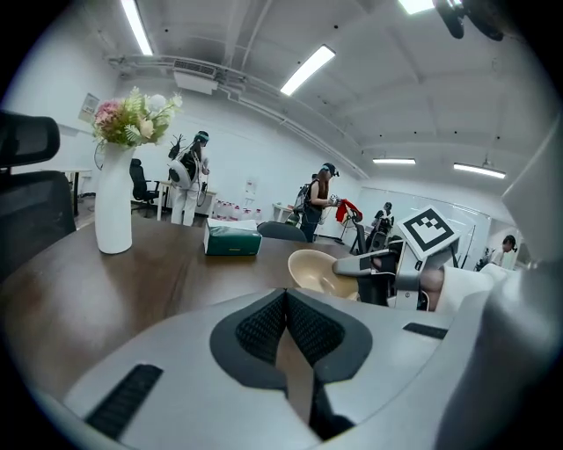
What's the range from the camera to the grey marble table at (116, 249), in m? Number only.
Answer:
Grey marble table not found
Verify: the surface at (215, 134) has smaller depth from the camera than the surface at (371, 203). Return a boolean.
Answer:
True
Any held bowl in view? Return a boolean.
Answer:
True
